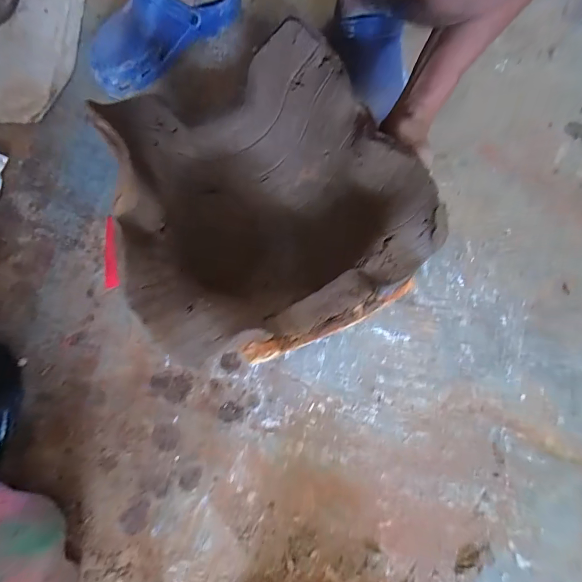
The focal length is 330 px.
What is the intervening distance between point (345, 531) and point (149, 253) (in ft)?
1.397

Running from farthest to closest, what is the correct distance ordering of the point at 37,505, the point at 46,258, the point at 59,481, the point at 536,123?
the point at 536,123
the point at 46,258
the point at 59,481
the point at 37,505

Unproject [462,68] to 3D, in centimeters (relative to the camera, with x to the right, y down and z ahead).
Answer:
(18.3, -23.8, 35.6)

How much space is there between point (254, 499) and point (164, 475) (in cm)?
12.6

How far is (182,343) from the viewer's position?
12.32 inches

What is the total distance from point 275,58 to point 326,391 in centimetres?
43.7

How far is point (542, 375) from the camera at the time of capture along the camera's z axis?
486mm

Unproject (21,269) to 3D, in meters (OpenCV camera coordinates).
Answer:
(-0.399, -0.031, 0.493)

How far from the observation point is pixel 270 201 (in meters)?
0.500

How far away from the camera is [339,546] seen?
17.08 inches

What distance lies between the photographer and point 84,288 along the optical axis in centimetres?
49.1

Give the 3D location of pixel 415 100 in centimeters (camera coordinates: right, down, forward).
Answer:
(13.5, -20.8, 36.3)

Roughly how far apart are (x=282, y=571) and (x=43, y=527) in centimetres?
28.7

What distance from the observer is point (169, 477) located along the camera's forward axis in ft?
1.470

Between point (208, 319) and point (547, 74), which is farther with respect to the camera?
point (547, 74)

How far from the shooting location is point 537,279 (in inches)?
20.05

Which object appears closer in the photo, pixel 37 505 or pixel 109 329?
pixel 37 505

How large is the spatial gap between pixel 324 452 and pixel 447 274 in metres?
0.319

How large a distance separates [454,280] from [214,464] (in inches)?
17.24

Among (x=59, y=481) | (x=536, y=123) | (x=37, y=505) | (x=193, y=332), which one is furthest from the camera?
(x=536, y=123)

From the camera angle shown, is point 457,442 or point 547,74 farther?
point 547,74

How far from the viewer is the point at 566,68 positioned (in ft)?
1.906

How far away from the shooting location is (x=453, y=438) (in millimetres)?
465
